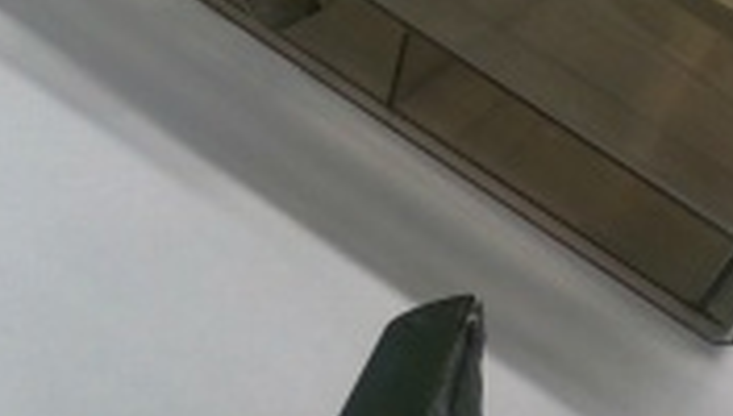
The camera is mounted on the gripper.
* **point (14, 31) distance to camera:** 19 cm
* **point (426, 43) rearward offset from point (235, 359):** 2 cm
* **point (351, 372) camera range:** 15 cm
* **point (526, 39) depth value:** 16 cm
